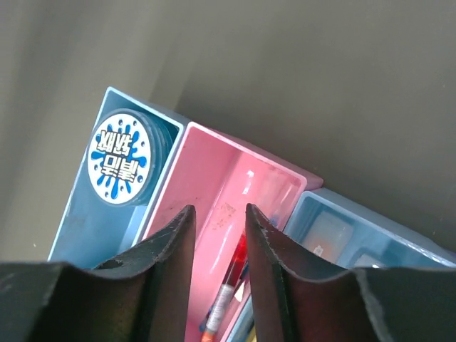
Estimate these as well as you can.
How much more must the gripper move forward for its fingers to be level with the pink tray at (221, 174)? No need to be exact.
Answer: About 6 cm along the axis.
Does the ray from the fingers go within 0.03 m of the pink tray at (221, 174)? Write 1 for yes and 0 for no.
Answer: 0
